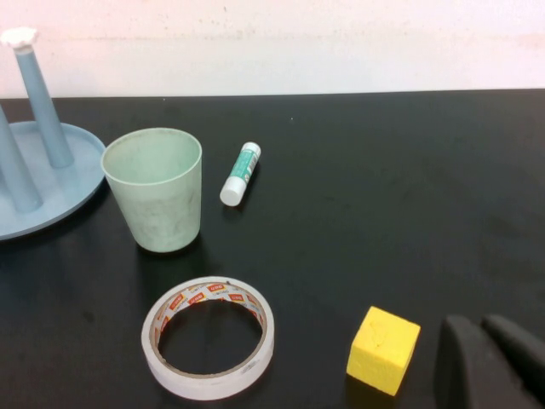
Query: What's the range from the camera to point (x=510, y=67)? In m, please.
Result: Point (x=510, y=67) sits about 0.673 m away.
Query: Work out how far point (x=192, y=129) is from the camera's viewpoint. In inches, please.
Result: 23.8 in or so.
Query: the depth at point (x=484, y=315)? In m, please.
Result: 0.401 m, roughly.
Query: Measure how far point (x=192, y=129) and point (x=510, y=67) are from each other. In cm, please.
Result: Straight line: 41.8 cm.
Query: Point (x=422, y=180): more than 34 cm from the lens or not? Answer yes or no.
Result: Yes
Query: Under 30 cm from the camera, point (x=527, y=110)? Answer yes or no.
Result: No
